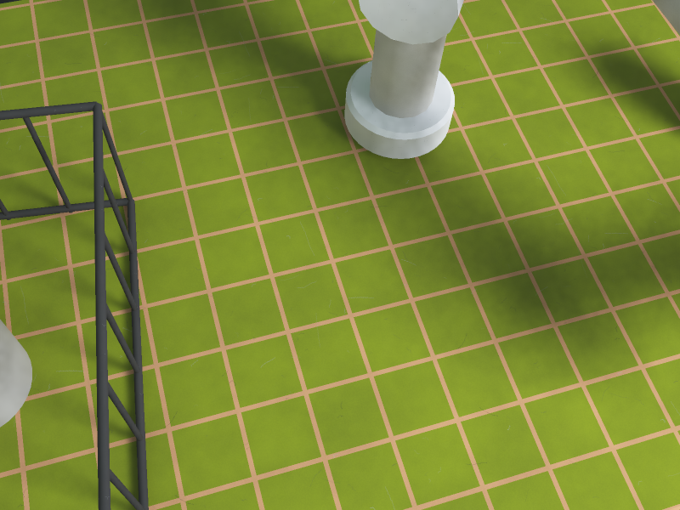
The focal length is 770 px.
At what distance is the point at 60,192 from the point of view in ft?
2.006

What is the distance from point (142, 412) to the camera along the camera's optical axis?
1.805ft

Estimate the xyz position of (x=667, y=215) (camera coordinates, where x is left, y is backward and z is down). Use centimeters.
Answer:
(-28.2, -66.1, -3.4)

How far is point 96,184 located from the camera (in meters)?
0.500

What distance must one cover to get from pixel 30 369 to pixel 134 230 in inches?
5.29

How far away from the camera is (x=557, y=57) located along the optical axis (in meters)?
0.748

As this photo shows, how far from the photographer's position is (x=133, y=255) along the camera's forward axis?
24.10 inches

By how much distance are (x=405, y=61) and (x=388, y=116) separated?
0.222ft

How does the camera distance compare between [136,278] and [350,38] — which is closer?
[136,278]

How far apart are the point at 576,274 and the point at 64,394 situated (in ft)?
1.345

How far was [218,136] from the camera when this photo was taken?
683 mm

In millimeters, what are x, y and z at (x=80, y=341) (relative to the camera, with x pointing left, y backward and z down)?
(197, -582, 65)

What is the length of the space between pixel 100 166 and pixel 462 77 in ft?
1.212

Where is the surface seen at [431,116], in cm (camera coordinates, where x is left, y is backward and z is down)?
(-7.8, -66.0, -11.9)

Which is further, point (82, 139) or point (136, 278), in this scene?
point (82, 139)

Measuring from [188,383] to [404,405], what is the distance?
0.161 meters

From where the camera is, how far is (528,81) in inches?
28.78

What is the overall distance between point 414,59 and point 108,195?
25.3 cm

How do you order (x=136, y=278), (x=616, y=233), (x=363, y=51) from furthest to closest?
(x=363, y=51) → (x=616, y=233) → (x=136, y=278)

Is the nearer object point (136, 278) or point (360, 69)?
point (136, 278)

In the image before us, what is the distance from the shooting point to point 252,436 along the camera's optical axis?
551 millimetres

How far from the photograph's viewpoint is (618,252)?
64.1 centimetres

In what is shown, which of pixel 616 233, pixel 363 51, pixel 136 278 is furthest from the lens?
pixel 363 51
